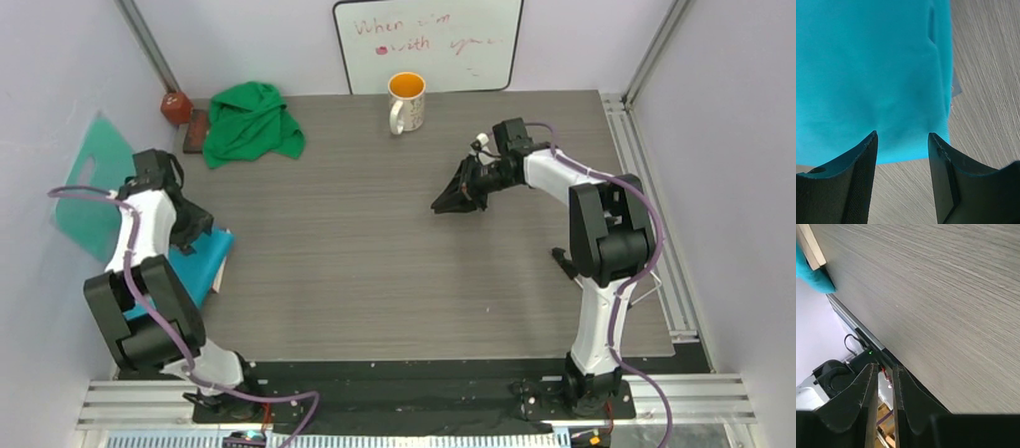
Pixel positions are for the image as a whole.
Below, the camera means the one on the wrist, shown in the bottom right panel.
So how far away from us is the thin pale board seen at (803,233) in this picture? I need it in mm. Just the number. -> 510
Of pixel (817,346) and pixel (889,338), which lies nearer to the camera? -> pixel (889,338)
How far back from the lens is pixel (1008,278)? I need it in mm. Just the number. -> 166
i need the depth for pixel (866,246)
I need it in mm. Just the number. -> 325
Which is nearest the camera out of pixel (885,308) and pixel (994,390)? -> pixel (994,390)
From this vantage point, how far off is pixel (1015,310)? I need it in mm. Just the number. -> 177
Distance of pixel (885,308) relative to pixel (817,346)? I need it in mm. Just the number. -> 595
